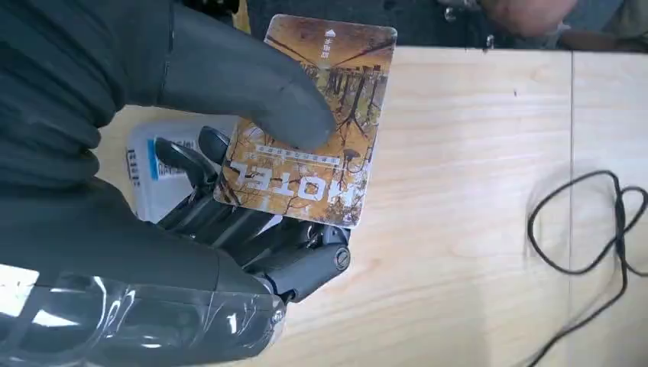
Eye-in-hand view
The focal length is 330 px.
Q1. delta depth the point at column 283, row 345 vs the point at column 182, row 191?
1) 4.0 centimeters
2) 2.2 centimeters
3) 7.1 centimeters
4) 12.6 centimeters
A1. 1

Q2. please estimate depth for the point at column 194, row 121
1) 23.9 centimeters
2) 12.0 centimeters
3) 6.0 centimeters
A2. 1

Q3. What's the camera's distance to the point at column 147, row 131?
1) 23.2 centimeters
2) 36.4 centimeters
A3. 1

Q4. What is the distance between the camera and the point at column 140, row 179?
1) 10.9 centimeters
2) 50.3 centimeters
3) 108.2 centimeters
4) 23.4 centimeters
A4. 4

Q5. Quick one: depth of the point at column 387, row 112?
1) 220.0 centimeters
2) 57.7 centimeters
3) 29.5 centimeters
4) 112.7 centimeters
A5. 3

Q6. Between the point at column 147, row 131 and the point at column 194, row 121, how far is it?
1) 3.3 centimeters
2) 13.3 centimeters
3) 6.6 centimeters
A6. 1

